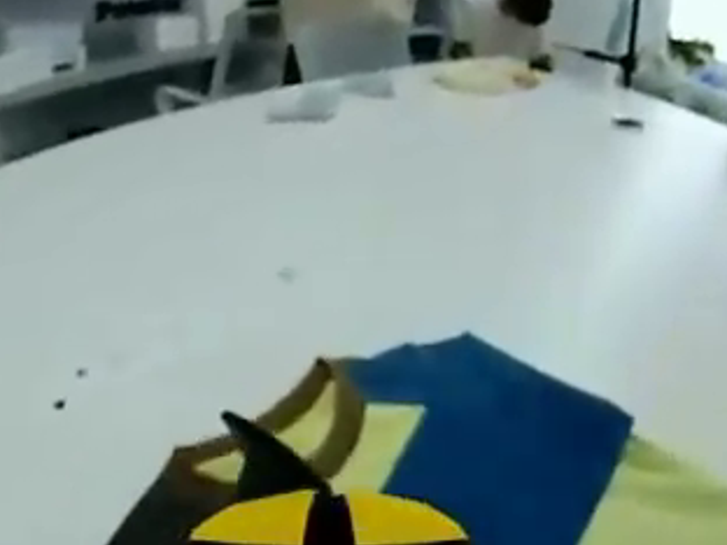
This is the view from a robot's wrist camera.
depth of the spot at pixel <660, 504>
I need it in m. about 0.249 m
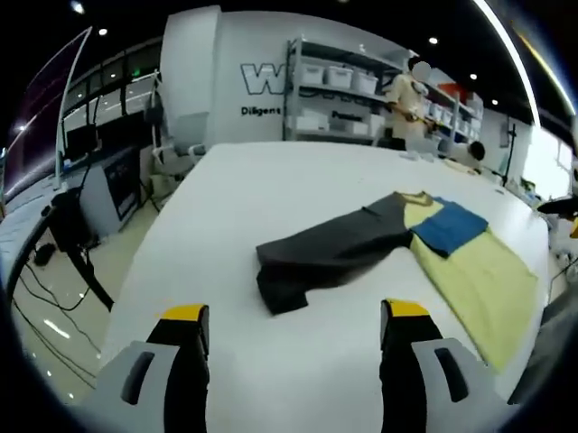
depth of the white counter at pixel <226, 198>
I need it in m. about 0.365 m
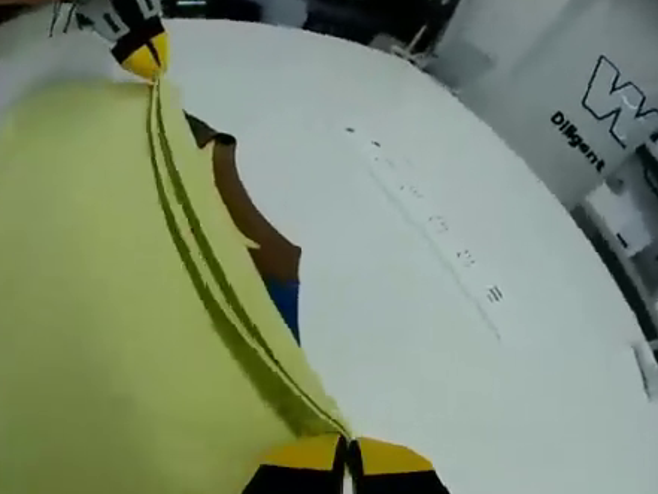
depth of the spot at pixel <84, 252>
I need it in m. about 0.130 m
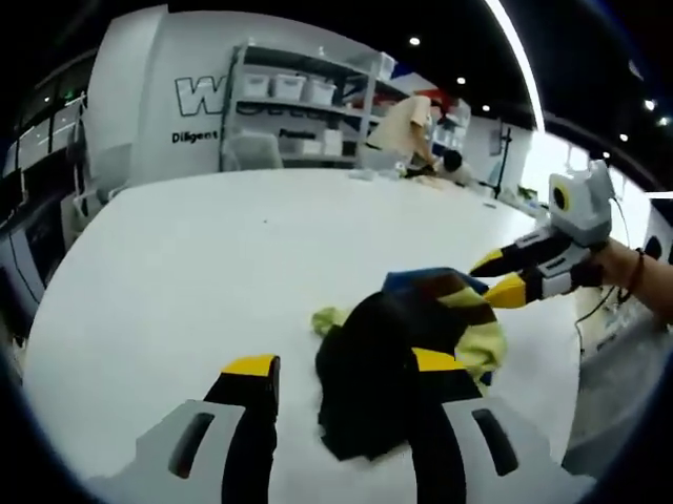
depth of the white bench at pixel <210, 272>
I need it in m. about 0.257 m
